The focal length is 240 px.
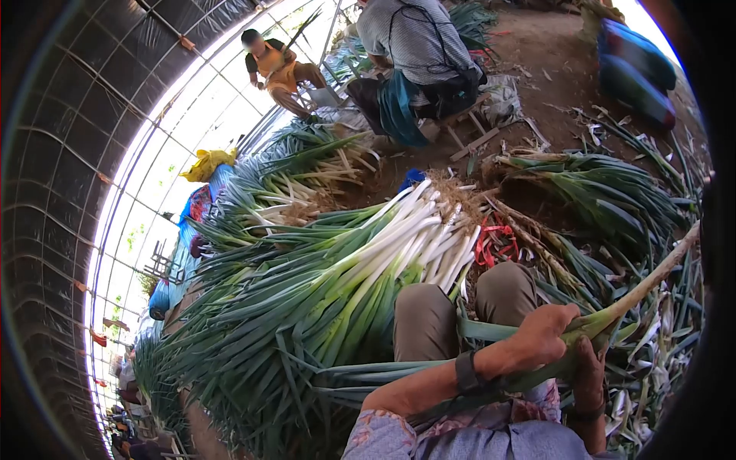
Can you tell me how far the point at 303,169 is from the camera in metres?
1.40

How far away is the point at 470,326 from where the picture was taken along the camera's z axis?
360mm

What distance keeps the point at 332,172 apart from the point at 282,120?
1623 millimetres

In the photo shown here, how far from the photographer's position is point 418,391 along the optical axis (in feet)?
0.84

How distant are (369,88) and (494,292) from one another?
3.262 feet

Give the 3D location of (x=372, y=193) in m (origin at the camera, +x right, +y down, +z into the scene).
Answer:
(0.066, -0.204, 1.231)

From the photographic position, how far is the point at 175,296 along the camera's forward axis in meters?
2.36

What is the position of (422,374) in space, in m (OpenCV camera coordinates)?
(0.087, 0.199, 0.277)

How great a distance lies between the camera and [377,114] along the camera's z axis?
3.379ft

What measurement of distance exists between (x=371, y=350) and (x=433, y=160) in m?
0.93

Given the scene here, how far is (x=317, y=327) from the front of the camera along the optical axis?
635 mm

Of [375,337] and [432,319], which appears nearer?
[432,319]

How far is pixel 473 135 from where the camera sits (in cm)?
101.8

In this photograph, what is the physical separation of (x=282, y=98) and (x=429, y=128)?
124.4cm

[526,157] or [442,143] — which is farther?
[442,143]

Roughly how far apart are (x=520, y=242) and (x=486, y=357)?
67.5 cm

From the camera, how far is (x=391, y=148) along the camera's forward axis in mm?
1310

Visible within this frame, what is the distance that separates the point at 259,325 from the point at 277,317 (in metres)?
0.07

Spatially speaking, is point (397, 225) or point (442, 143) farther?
point (442, 143)

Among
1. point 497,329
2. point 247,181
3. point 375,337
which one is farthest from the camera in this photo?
point 247,181

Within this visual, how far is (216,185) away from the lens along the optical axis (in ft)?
6.62

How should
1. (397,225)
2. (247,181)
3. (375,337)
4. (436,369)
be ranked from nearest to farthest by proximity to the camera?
(436,369) → (375,337) → (397,225) → (247,181)

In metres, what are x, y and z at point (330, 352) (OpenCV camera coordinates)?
(-0.080, 0.335, 0.592)
